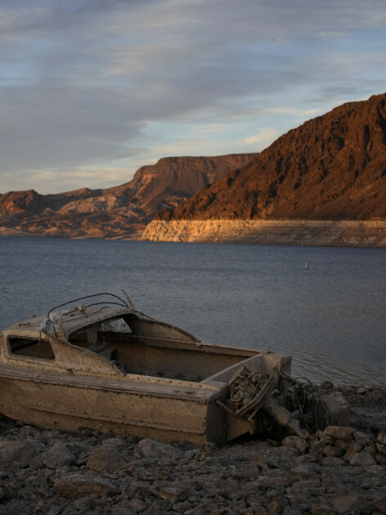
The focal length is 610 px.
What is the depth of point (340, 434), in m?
6.844
